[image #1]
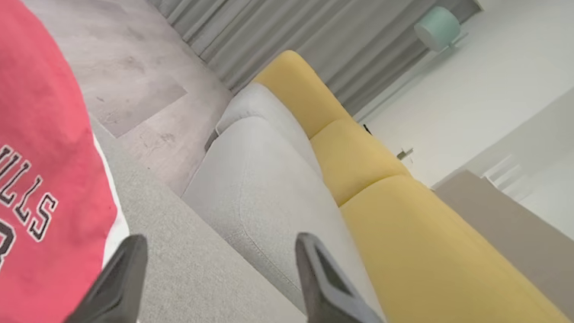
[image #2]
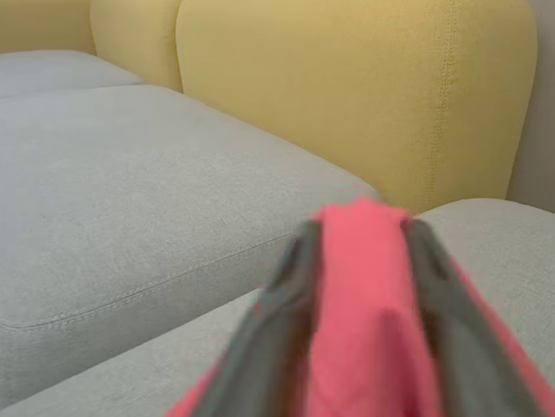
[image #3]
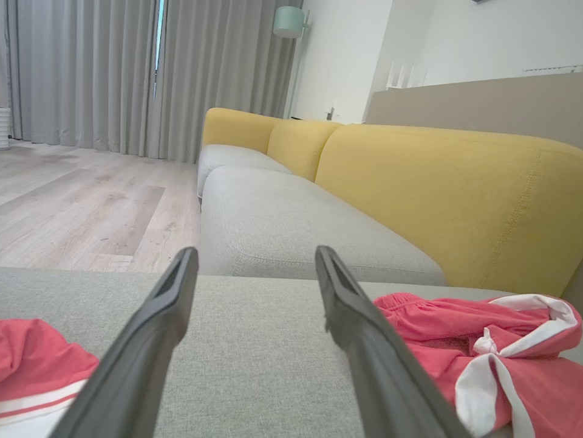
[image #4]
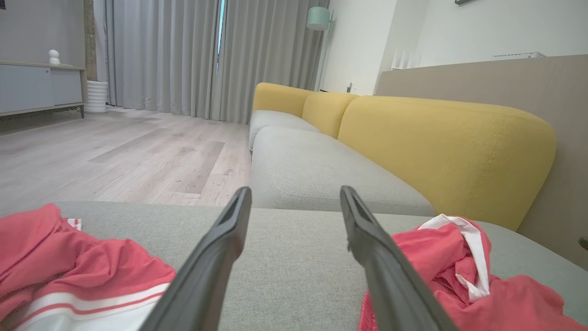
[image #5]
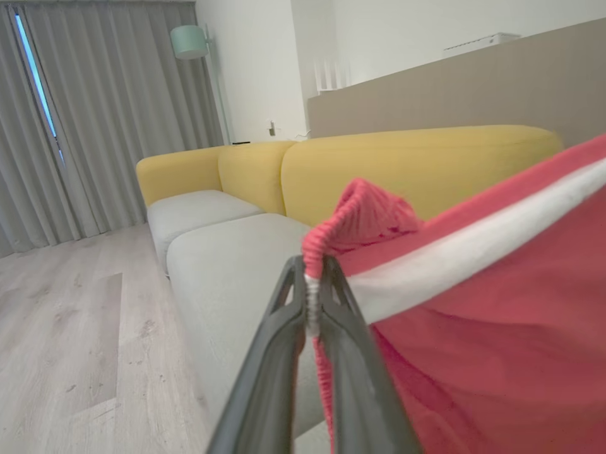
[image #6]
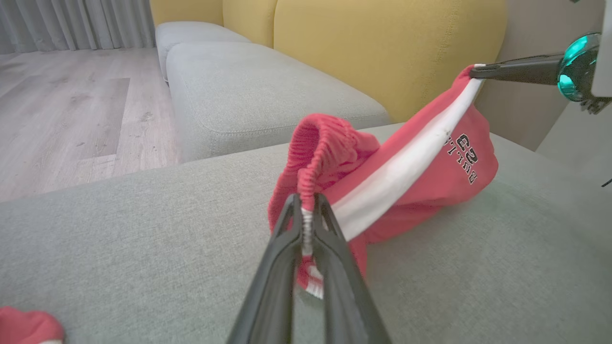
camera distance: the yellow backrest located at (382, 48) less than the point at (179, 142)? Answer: yes
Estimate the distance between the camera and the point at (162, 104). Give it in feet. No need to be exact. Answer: 5 ft
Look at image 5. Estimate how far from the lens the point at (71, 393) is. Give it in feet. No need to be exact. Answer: 3 ft
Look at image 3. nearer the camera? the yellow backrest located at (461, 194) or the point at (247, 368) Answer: the point at (247, 368)
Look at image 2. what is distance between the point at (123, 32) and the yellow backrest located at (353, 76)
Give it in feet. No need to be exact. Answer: 5 ft
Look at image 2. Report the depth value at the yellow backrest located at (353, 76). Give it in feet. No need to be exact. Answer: 2 ft
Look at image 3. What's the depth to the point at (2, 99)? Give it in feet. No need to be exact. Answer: 9 ft
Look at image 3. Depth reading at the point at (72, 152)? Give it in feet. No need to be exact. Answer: 9 ft
